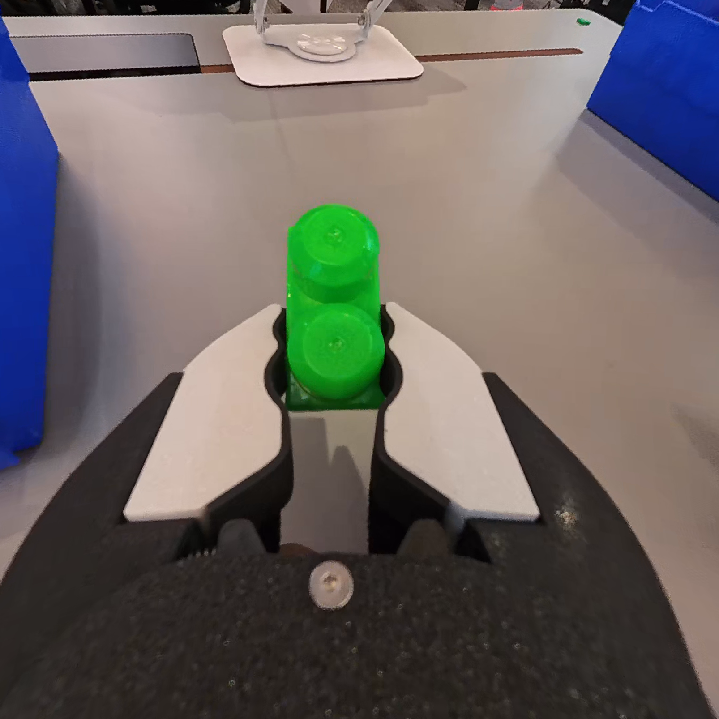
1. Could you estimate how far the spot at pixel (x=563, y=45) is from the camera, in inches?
20.6 in
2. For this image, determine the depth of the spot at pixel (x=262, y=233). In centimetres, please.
25.9 cm
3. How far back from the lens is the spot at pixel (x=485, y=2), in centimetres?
278.7 cm
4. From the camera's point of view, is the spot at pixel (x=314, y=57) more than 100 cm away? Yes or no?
no
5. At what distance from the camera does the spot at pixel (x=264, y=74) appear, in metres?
0.373 m
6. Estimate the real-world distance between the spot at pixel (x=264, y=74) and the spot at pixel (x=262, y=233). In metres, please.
0.253 m
